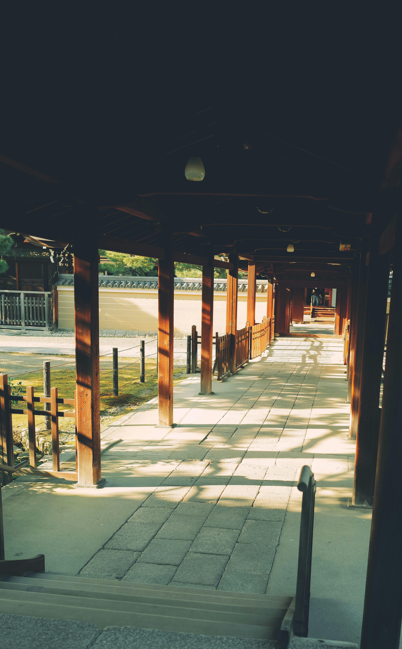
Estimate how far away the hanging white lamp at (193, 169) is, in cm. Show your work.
Edges: (194, 157), (195, 181)
True size ≈ 19.9 cm
Size in the image = √((195 - 194)² + (181 - 157)²) = 24 px
Focal length ≈ 480 px
Depth = focal length · true size / size in the image = 480 · 19.9 / 24 = 398.0 cm
